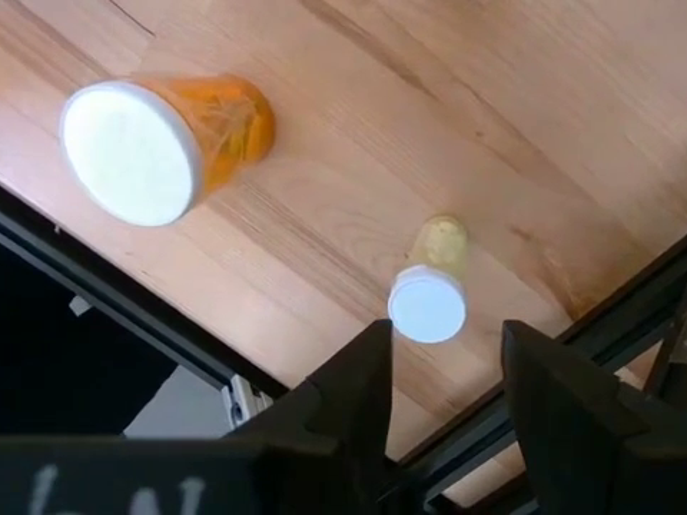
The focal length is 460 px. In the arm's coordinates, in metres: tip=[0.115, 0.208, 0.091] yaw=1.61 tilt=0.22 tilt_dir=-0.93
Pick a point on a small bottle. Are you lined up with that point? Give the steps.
Small bottle: pixel (428, 293)
Going straight down, the gripper lands at: (477, 195)
Offset right in the picture ~ -0.012 m
Offset up in the picture ~ -0.013 m
Picture right, in the arm's axes = (cos(yaw), sin(yaw)) = (cos(1.61), sin(1.61)) = (-0.039, 0.999)
Picture up, in the arm's axes = (-sin(yaw), cos(yaw)) = (-0.999, -0.039)
Move = offset right * picture right + offset up * picture up = -0.012 * (-0.039, 0.999) + (-0.013) * (-0.999, -0.039) = (0.013, -0.011) m
New position = tip + move = (0.115, 0.208) + (0.013, -0.011) = (0.128, 0.197) m
Distance to move = sqrt(0.013**2 + (-0.011)**2) = 0.017 m
Lined up (within 0.02 m)? 0.017 < 0.02, so yes
